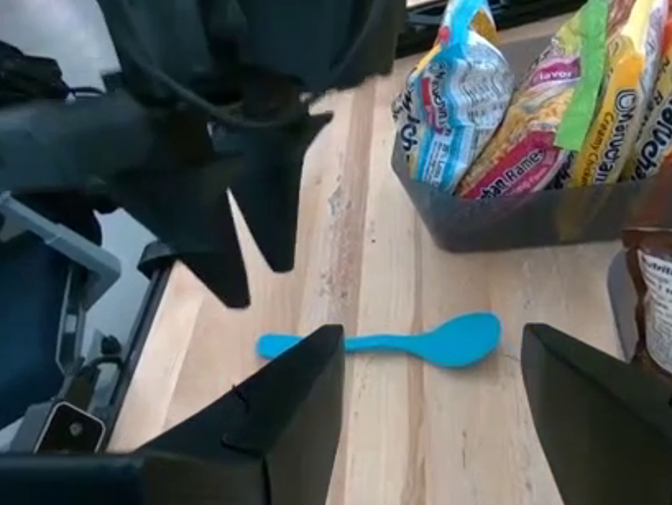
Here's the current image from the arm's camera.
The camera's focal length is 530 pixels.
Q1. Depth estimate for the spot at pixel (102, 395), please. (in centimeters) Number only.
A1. 41.4

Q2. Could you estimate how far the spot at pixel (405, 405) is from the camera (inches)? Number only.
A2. 12.7

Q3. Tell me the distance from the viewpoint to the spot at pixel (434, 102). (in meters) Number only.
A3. 0.330

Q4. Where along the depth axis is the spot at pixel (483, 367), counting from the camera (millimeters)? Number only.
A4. 319

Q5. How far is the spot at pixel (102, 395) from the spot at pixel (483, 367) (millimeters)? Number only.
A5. 284

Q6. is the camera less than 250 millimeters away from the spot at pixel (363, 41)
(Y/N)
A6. Y

